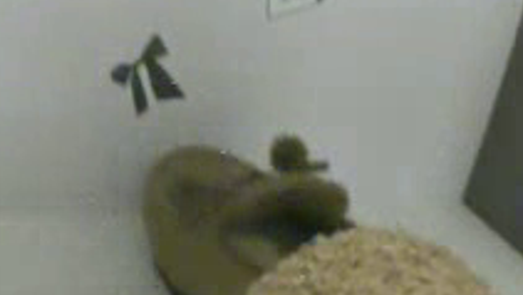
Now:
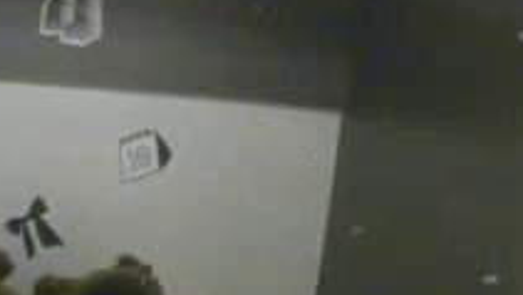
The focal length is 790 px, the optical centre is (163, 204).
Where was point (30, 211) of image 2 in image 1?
[144, 55]
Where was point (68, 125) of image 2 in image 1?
out of view
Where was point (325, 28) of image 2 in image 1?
out of view
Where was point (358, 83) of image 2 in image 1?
out of view
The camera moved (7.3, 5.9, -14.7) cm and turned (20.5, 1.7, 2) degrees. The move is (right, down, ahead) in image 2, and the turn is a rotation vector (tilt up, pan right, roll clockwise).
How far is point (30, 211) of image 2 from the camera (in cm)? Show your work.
Same point in image 1: (144, 55)
Lens distortion: too large to triangulate
Depth ~ 57.1 cm
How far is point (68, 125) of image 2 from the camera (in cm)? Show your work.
Same point in image 1: out of view, so can't triangulate
Depth ~ 56.8 cm
